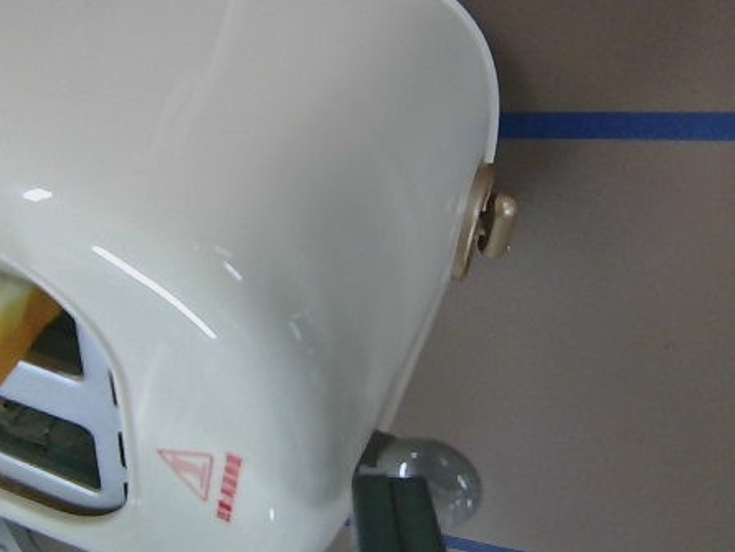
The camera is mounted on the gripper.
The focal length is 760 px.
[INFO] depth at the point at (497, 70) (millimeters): 258
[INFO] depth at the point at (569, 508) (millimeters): 377
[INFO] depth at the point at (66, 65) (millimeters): 163
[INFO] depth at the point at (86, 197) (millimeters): 138
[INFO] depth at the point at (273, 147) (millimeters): 155
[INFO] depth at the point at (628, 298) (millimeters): 296
